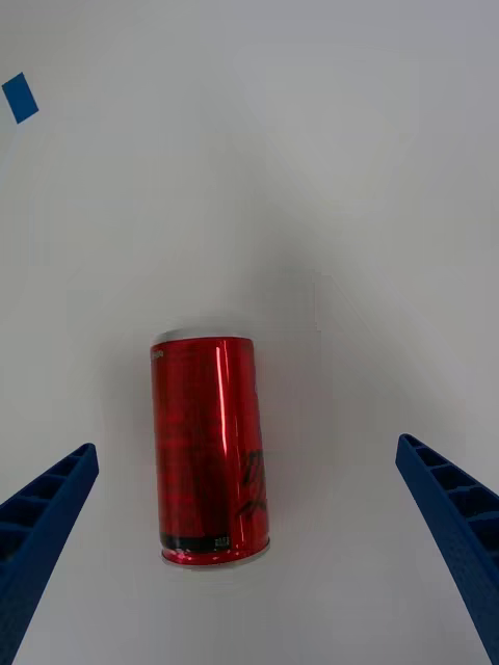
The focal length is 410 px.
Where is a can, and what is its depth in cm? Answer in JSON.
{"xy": [209, 448], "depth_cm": 17.9}
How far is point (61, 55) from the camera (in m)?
0.294
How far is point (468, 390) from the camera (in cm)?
20.8
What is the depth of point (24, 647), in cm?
23.3
